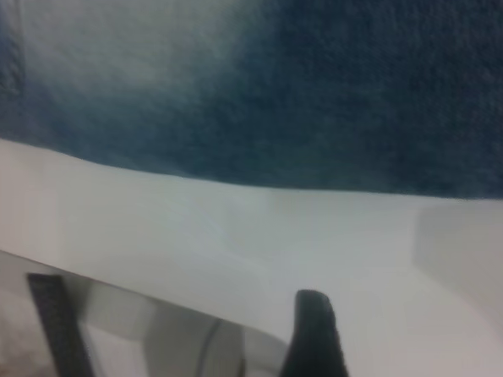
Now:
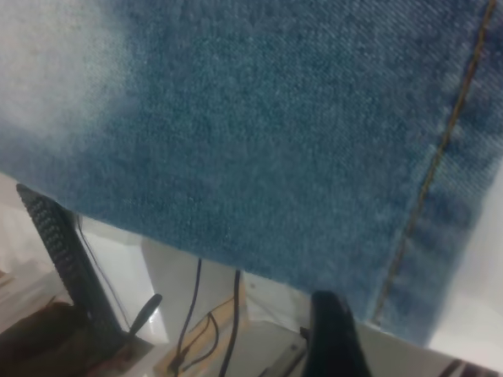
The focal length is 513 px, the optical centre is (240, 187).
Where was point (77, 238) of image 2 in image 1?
[80, 332]
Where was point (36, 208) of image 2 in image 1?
[44, 298]
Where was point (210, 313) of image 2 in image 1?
out of view
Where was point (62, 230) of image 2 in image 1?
[67, 323]
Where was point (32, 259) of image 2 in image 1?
[29, 351]
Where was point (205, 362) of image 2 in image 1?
out of view
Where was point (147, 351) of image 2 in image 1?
out of view
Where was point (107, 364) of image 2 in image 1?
out of view
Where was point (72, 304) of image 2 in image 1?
out of view
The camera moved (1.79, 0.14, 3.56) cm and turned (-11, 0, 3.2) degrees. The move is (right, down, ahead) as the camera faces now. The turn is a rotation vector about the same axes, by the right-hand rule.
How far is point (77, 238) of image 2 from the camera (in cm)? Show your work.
Match in image 1: (80, 332)
Lens distortion: small
Corrected for the turn = (80, 332) rotated by (11, 0, -3.2) degrees = (91, 238)
Shift in x = 91 − 77 = 14 px
Pixels from centre = 91 − 240 = -149 px
Depth = (focal length × move right − pixels from centre × move ahead) / shift = (513 × 1.79 − (-149) × 3.56) / 14 = (918.27 − (-530.44)) / 14 = 1448.71 / 14 = 103.5 cm
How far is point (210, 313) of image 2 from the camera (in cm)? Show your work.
Match in image 1: out of view, so can't triangulate
Depth by eye ≈ 112.8 cm
